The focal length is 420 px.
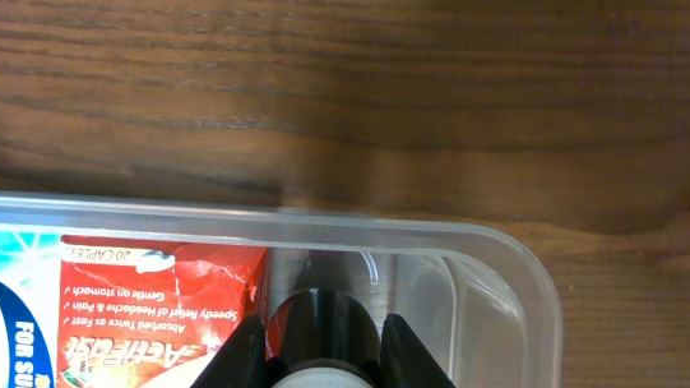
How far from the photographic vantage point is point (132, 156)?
6.54 inches

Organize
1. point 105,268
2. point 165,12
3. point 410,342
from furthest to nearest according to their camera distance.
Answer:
point 165,12 > point 105,268 > point 410,342

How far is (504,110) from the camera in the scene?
177 mm

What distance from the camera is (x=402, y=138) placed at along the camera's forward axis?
6.87 inches

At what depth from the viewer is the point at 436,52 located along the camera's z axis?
0.173 metres

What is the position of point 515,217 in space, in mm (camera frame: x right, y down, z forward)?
(73, 10, 181)

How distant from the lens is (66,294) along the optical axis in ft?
0.433

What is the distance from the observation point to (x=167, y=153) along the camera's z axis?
0.167 m

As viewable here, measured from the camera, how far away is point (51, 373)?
13.3cm

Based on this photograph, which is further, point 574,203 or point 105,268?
point 574,203

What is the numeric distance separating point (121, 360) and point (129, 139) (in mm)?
86

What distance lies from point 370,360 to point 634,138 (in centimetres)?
16.4

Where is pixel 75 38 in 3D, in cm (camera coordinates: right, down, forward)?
(-10.9, -6.3, 16.2)

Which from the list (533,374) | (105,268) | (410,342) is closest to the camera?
(410,342)

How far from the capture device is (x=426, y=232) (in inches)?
6.98

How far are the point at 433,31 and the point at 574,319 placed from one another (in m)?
0.139

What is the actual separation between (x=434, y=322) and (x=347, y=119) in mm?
94

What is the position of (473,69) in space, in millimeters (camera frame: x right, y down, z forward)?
(53, -52, 175)

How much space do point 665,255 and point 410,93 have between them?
13.3 centimetres

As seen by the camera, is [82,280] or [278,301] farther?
[278,301]

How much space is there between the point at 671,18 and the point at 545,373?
0.161m

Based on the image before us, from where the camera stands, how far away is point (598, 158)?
0.596ft

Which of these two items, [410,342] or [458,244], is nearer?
[410,342]
